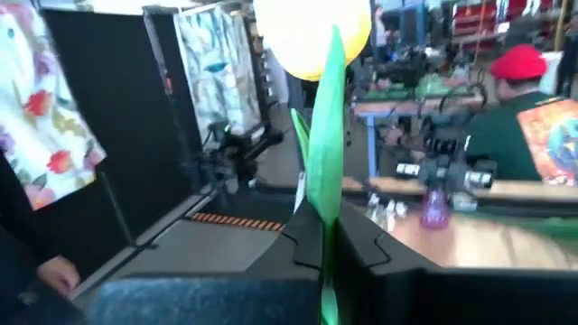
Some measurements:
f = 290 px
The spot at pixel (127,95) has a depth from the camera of 2.34 m.
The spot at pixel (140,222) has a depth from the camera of 2.54 m.
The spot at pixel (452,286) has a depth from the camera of 0.03 m.
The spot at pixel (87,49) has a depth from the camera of 2.01 m.
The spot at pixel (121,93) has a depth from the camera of 2.29 m.
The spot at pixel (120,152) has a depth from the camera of 2.31 m.
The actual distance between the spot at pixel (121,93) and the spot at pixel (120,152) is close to 0.46 m.
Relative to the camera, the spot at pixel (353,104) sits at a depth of 2.37 m.
